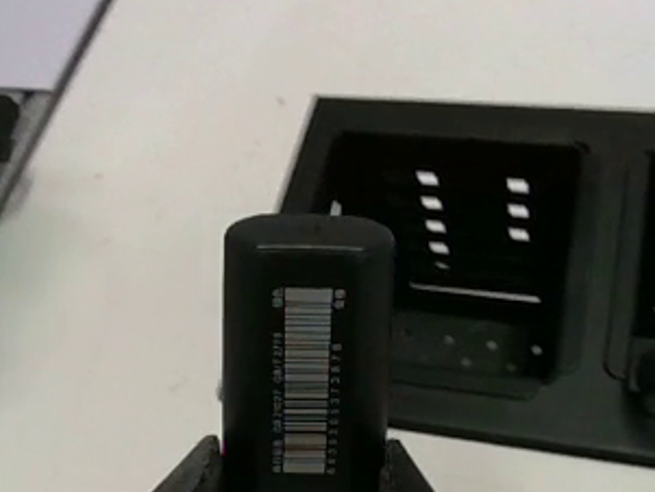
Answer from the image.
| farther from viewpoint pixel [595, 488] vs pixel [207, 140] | pixel [207, 140] |
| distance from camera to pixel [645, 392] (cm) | 19.6 |
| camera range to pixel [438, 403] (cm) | 20.8 |
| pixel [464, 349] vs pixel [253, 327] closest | pixel [253, 327] |
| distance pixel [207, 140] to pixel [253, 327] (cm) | 35.4 |
